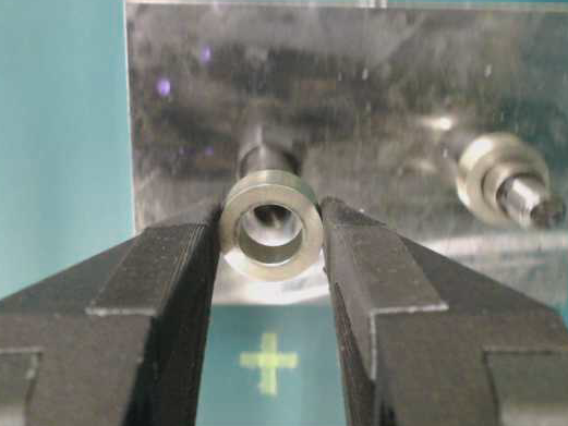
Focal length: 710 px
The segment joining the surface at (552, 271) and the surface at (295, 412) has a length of 112 mm.
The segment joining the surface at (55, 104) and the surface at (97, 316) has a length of 167 mm.
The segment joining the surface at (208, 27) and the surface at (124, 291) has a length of 133 mm.
